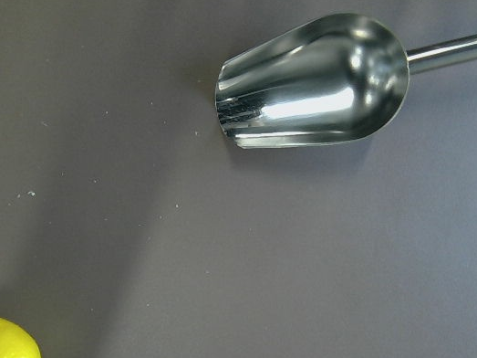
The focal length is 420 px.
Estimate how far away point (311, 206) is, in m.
0.361
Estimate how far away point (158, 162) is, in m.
0.352
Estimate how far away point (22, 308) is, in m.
0.350
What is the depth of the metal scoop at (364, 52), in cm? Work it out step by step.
True size ≈ 8.6 cm
Edge pixels: (348, 13), (391, 119)
Size in pixels = √((391 - 348)² + (119 - 13)²) = 114 px
Depth = focal length · true size / size in pixels = 420 · 8.6 / 114 = 31.7 cm
